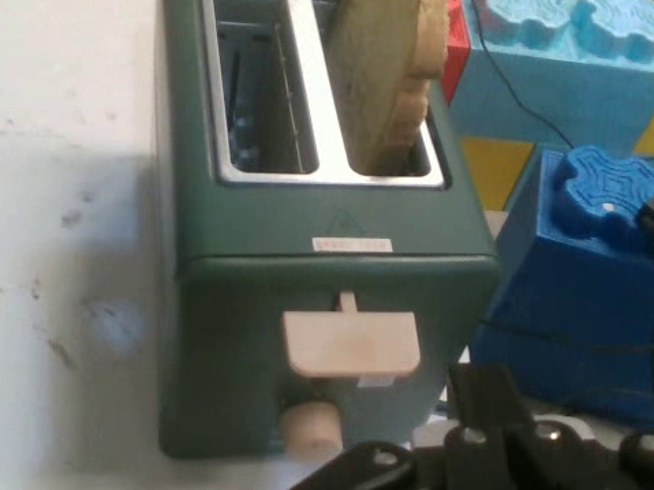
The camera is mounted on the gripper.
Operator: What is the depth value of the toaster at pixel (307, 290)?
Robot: 30 cm
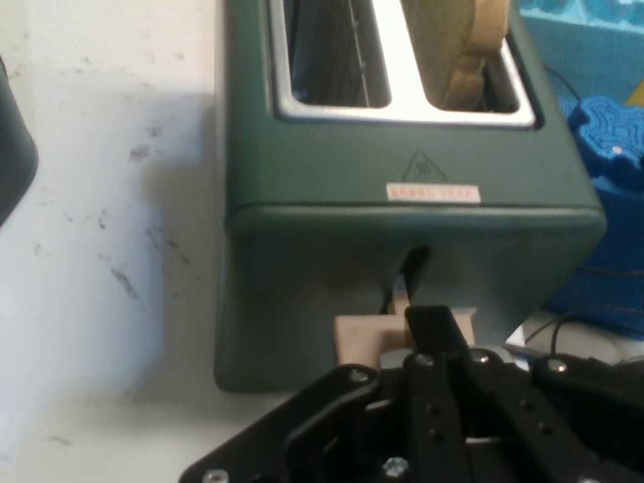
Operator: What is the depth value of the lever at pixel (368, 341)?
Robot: 18 cm
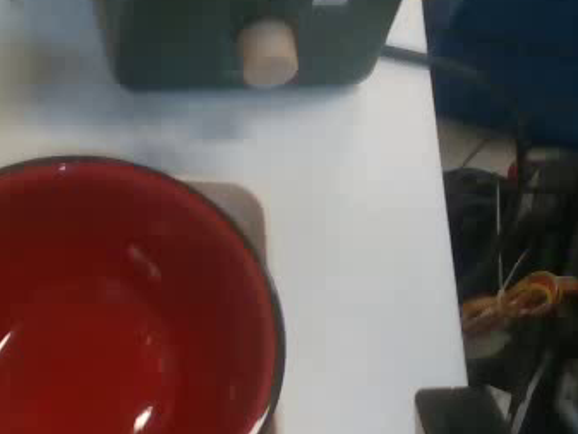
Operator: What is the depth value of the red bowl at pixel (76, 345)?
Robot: 44 cm
